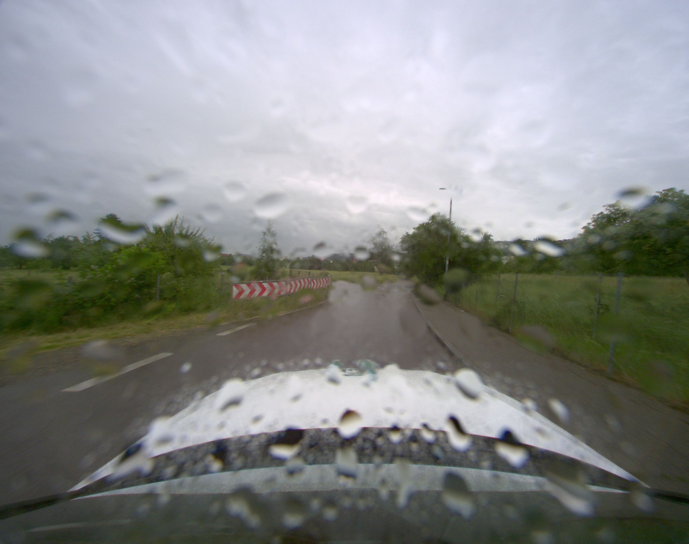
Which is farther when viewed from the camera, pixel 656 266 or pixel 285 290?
pixel 285 290

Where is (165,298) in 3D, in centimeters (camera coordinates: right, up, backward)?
(-610, -94, -856)

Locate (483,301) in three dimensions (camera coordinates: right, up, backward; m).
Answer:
(4.33, -1.00, -8.31)

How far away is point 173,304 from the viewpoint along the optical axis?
8.15m

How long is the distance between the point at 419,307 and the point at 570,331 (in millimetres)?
5764

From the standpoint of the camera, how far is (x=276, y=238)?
932 inches

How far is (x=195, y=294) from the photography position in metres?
9.40

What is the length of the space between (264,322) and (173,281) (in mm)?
4999

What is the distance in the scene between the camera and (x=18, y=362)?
4.44 m

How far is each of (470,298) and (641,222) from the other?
5060 mm

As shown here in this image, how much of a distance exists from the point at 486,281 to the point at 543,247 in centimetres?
4219

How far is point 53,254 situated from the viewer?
1872 inches

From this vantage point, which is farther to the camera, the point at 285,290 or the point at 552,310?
the point at 285,290

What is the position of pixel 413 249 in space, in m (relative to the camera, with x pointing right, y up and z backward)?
(6.17, 2.01, -24.74)

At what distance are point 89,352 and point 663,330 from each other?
11.1 metres

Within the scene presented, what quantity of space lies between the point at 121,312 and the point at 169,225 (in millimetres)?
21608

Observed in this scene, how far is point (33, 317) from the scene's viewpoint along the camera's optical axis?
6207 mm

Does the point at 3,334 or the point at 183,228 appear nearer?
the point at 3,334

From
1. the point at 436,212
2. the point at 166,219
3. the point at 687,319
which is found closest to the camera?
the point at 687,319

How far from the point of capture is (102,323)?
6.84 m

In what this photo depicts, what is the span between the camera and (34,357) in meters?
4.68

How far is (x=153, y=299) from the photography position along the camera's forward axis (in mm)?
8151

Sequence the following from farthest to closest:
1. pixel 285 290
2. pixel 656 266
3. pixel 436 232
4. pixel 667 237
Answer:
1. pixel 436 232
2. pixel 285 290
3. pixel 656 266
4. pixel 667 237
